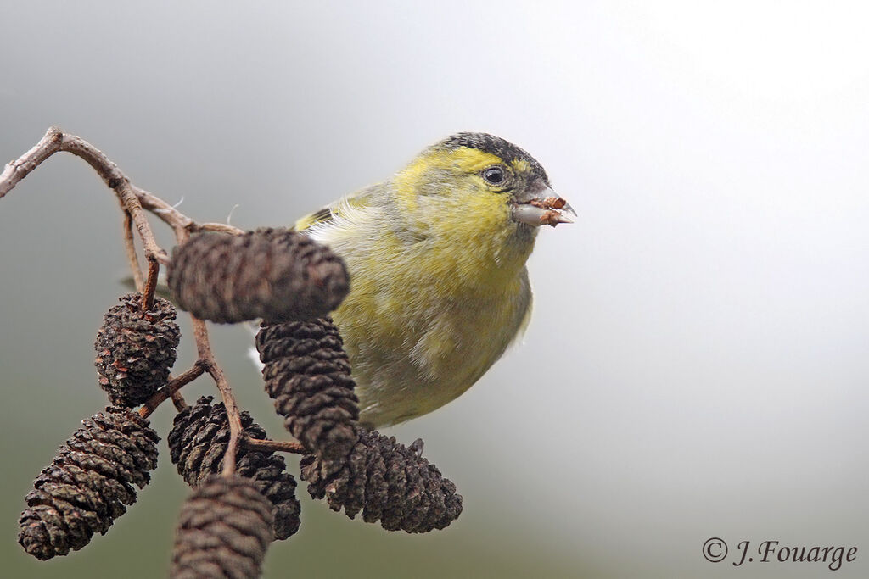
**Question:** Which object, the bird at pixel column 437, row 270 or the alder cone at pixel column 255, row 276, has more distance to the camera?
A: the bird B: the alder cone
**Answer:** A

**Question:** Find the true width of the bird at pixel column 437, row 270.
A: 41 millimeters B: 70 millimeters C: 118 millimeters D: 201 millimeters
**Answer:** A

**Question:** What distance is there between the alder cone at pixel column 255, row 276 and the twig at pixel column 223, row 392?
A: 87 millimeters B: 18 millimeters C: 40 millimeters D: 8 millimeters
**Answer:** B

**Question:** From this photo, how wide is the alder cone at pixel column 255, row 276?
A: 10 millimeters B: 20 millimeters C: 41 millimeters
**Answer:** A

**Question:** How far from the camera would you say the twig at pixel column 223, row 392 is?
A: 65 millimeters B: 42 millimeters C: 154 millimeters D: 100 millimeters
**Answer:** C

